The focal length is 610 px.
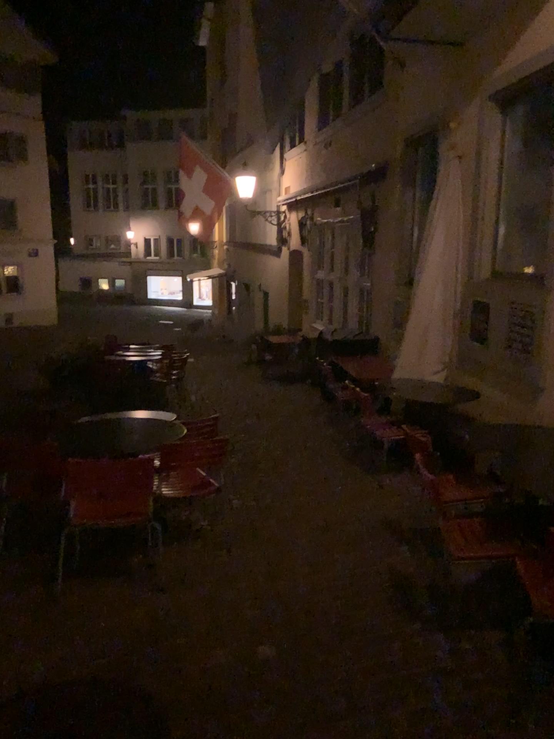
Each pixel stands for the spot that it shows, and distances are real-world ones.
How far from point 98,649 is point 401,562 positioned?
1753 mm

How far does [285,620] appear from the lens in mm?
3004

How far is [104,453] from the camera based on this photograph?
137 inches

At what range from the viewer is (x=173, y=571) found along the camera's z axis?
3.53 metres

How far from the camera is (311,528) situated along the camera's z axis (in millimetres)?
4176

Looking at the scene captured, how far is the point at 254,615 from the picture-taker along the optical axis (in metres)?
3.06

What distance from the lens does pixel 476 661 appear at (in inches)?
103

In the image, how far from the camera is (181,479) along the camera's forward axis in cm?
364

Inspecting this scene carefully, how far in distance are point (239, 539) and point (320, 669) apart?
1.47 metres

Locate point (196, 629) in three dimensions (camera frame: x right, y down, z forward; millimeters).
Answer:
(-378, 1271, 2912)

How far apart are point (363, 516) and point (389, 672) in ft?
5.92

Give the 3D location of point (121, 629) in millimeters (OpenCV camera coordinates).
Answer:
(-731, 1266, 2902)

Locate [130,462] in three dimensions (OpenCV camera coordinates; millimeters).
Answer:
(-771, 531, 3242)

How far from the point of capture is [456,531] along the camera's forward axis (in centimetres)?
294

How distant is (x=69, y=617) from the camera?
2.99 m
